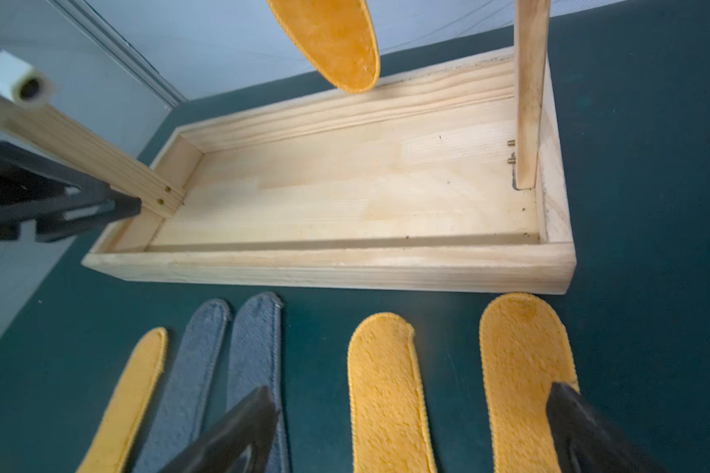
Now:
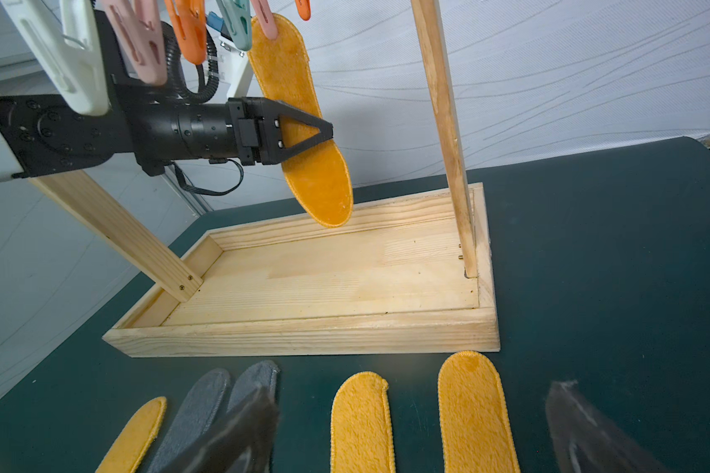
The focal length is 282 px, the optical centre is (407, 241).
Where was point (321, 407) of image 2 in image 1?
[335, 352]
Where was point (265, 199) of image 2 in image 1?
[246, 82]
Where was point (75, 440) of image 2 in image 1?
[85, 368]
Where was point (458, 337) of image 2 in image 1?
[511, 279]
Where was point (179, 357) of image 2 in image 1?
[173, 284]
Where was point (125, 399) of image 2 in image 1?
[126, 328]
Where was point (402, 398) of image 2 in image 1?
[433, 348]
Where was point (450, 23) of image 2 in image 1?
out of view
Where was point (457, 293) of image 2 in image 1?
[503, 211]
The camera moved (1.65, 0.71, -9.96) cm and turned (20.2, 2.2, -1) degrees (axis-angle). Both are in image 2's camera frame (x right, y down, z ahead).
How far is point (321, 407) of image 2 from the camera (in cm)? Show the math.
In image 1: (335, 352)
Lens distortion: small, but non-square pixels can throw off triangulation
Depth by eye ≈ 30.4 cm
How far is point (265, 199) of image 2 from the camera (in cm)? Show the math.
In image 1: (246, 82)
Lens distortion: small, but non-square pixels can throw off triangulation
Depth by eye ≈ 78.3 cm
